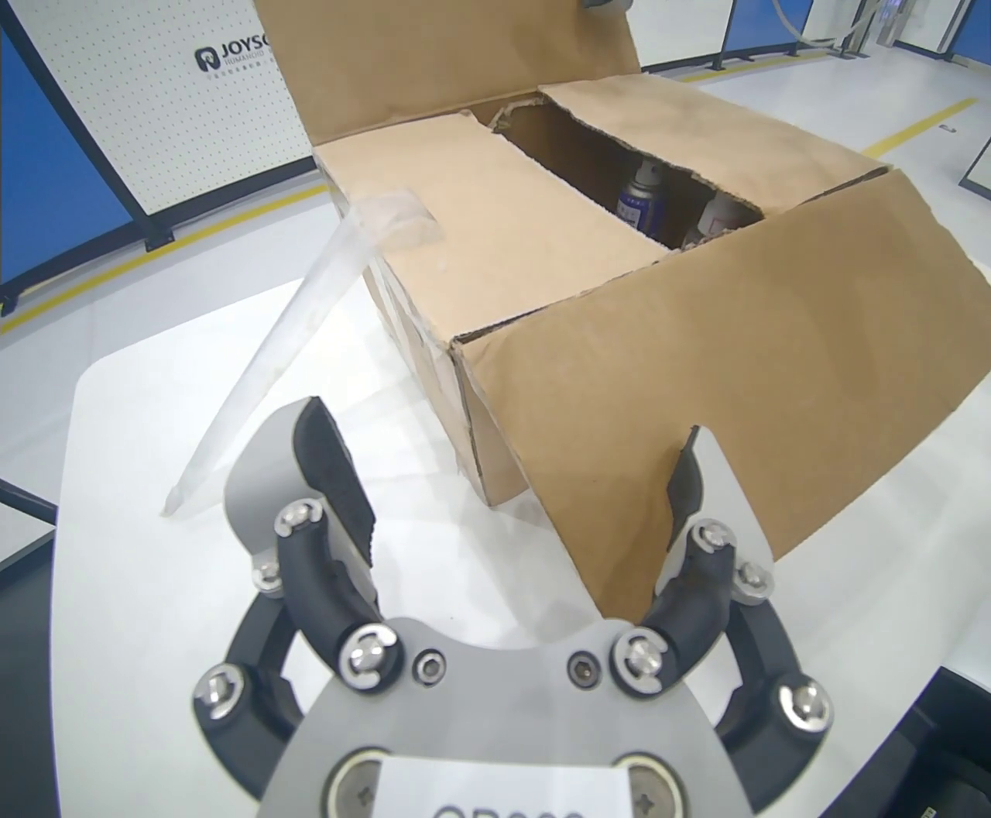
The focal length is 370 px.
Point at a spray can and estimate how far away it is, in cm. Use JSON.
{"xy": [641, 205], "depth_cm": 31.4}
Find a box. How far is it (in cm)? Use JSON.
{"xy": [569, 348], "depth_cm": 13.3}
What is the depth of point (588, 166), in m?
0.361
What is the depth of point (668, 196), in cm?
31.0
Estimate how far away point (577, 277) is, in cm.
15.3
